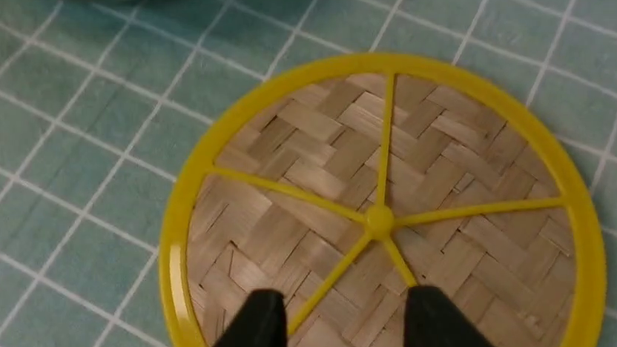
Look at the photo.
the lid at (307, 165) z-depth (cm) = 30
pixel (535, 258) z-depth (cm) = 29
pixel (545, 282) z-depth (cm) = 29
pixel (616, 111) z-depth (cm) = 33
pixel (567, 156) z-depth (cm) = 31
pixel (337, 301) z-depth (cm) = 29
